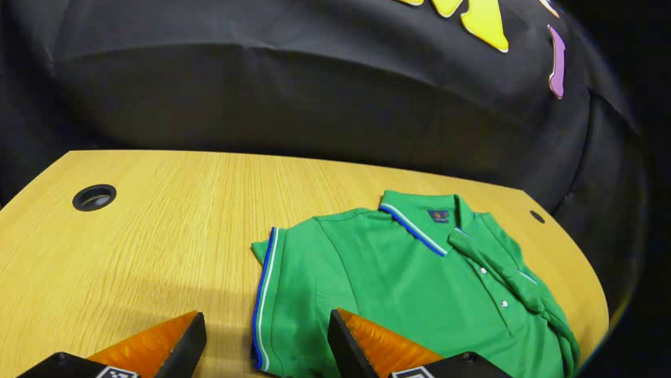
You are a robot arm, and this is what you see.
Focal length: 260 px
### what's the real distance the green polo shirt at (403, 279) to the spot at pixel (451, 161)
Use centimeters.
38.8 centimeters

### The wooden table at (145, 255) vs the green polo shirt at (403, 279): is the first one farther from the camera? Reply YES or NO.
NO.

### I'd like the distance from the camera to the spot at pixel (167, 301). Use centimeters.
It's 12.6 centimeters away.

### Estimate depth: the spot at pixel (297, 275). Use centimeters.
Around 17.2 centimeters.

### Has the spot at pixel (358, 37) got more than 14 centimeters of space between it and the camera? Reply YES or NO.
YES.

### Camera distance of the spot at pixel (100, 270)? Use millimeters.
The camera is 120 millimeters from the spot at pixel (100, 270).

